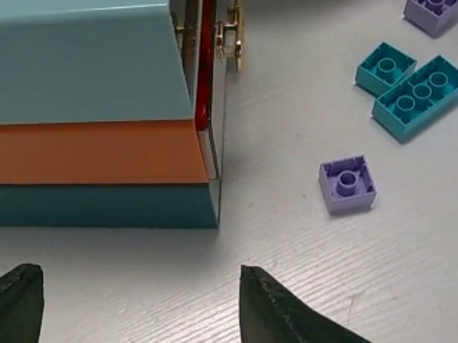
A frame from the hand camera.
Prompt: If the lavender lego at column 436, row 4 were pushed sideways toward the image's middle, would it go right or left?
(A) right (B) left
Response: B

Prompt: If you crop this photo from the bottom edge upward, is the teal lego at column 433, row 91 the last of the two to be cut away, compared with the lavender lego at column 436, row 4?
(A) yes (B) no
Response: B

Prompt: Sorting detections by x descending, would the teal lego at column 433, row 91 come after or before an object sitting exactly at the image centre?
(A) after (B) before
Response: B

